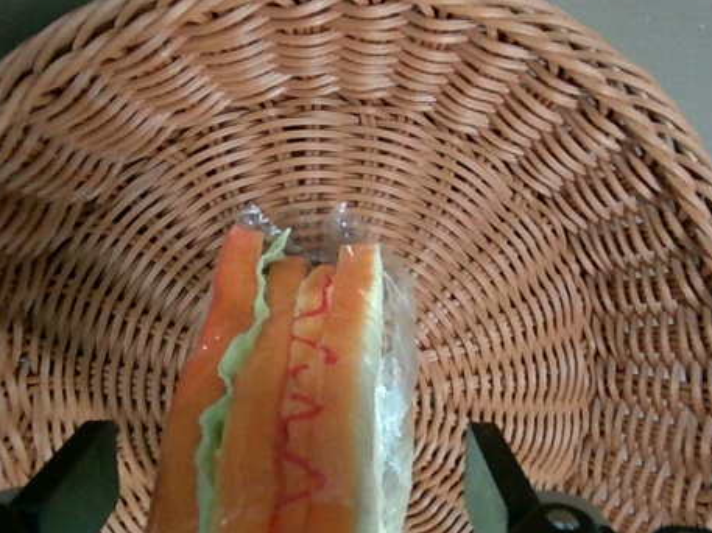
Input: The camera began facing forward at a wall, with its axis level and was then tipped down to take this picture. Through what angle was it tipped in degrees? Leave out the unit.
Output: 76
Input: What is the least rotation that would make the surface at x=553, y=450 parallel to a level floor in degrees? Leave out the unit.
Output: 7
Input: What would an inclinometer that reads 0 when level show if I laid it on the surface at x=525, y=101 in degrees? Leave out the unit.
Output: 60
